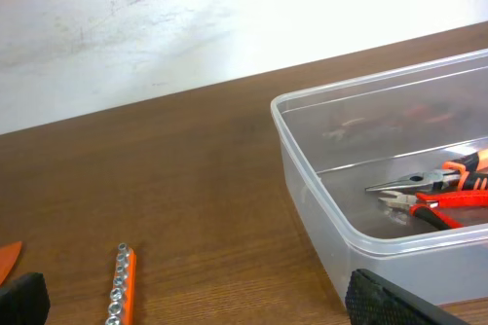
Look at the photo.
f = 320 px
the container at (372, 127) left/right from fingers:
Right 17.5 cm.
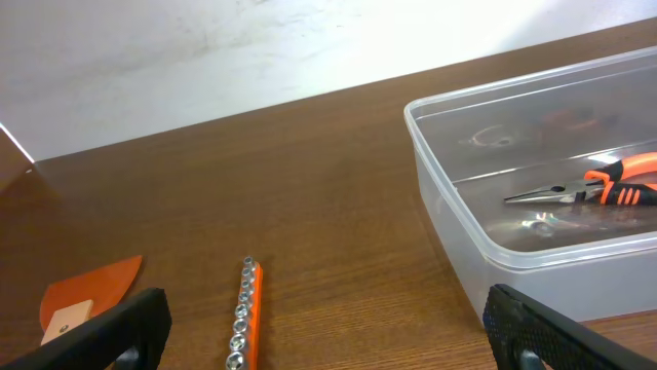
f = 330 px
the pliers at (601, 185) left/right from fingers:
Right 24.0 cm.
